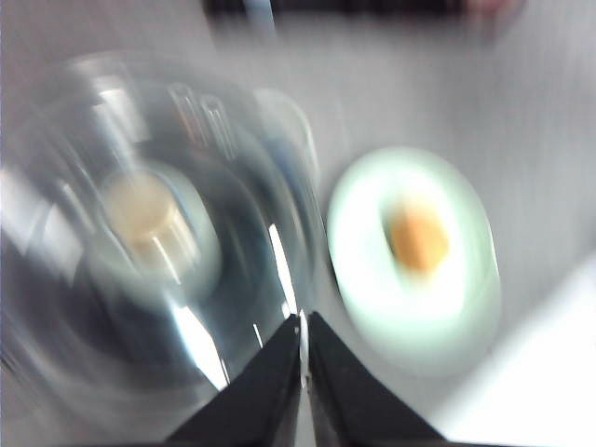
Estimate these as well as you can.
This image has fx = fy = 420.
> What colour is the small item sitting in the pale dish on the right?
The small item in the dish is orange.
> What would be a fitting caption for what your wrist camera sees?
A blurry view of a large, shiny round item beside a pale dish holding something small.
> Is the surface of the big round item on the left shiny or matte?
It looks shiny, with bright streaks of reflected light across it.
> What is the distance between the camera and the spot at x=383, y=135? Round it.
56 cm
